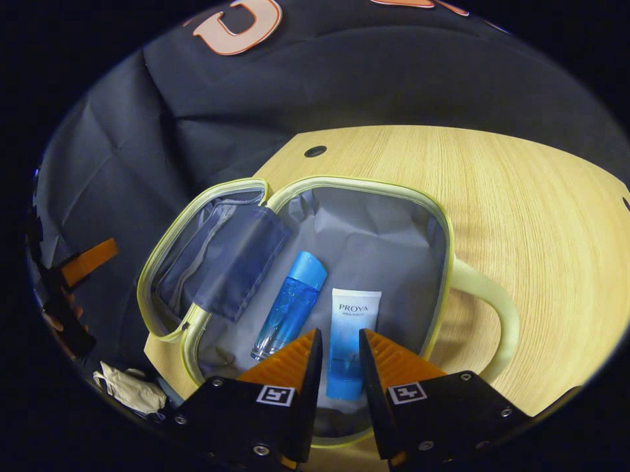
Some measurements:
**depth of the point at (329, 87)
Roughly is fine. Reply in plain English.**
355 mm.

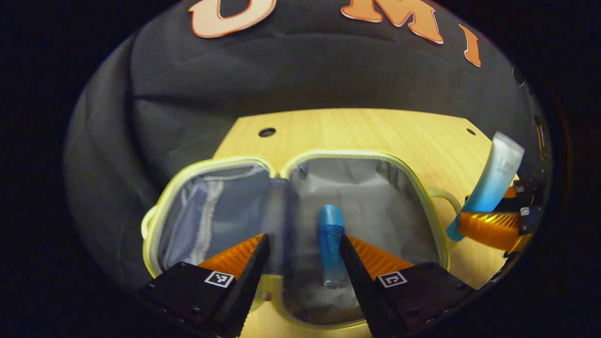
**depth of the point at (294, 234)
Roughly is fine. Reply in plain English.**
223 mm.

